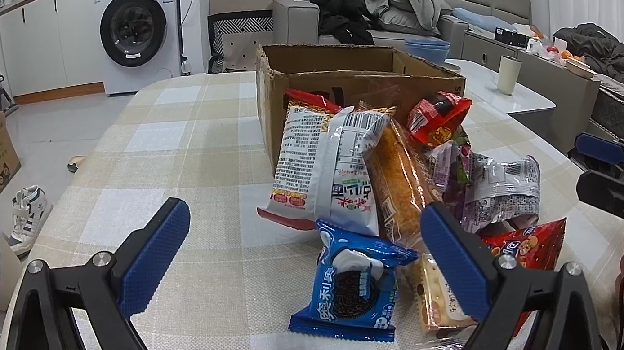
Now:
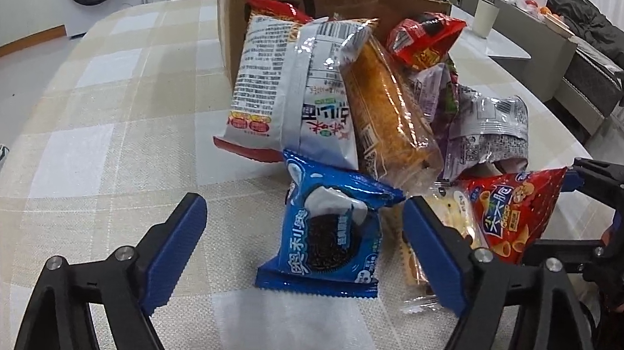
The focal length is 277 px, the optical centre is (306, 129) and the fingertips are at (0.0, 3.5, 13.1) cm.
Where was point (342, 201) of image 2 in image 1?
[363, 260]
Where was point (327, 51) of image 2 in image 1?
[352, 140]
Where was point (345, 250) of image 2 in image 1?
[366, 300]
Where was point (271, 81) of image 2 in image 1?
[307, 164]
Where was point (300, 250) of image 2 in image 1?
[328, 299]
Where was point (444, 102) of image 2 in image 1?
[455, 173]
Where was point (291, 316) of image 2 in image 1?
out of view
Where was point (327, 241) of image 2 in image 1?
[351, 293]
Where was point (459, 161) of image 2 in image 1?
[473, 223]
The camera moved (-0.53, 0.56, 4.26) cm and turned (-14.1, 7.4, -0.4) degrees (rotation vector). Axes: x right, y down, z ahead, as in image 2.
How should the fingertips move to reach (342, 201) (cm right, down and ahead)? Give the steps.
Same point in image 1: (363, 260)
Lens distortion: too large to triangulate
Depth ≈ 15.4 cm
Right of the camera = (x − centre x) × depth / focal length = (342 − 306) × 15.4 / 277 = 2.0 cm
Down from the camera = (y − centre y) × depth / focal length = (201 − 129) × 15.4 / 277 = 4.0 cm
Offset = (right, down, depth) − fingertips = (2.0, 4.0, 15.4) − (0.0, 3.5, 13.1) = (2.0, 0.5, 2.3) cm
Is that point where the fingertips would close? no
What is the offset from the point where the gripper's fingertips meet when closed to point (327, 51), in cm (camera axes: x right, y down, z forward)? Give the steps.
Same point in image 1: (352, 140)
Lens distortion: too large to triangulate
Depth ≈ 17.0 cm
Right of the camera = (x − centre x) × depth / focal length = (327 − 306) × 17.0 / 277 = 1.3 cm
Down from the camera = (y − centre y) × depth / focal length = (51 − 129) × 17.0 / 277 = -4.8 cm
Offset = (right, down, depth) − fingertips = (1.3, -4.8, 17.0) − (0.0, 3.5, 13.1) = (1.3, -8.3, 3.9) cm
Is that point where the fingertips would close? no
